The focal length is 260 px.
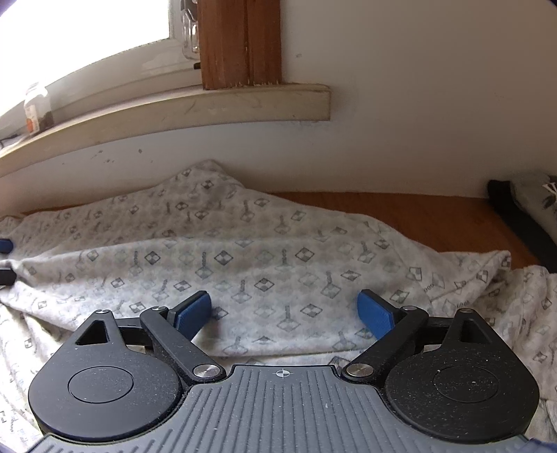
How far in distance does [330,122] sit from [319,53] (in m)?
0.068

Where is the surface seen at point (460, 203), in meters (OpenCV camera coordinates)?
(0.209, -0.037, 0.262)

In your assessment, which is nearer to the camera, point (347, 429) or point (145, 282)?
point (347, 429)

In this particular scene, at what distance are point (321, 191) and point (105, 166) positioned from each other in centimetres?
24.9

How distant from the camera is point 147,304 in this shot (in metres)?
0.144

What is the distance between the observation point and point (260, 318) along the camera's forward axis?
14.0 centimetres

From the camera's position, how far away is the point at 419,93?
0.209m

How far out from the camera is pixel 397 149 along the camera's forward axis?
245mm

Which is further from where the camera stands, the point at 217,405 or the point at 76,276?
the point at 76,276

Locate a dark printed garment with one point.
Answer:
[522,216]

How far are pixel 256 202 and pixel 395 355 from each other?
0.171 meters

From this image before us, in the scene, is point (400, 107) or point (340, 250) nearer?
point (340, 250)

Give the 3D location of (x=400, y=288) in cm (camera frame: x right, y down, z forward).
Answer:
(7.1, 3.3, 14.8)

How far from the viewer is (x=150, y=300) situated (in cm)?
14.6

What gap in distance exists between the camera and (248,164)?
9.95 inches

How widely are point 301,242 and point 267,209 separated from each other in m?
0.044

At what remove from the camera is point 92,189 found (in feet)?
0.843

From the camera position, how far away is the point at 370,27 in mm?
173
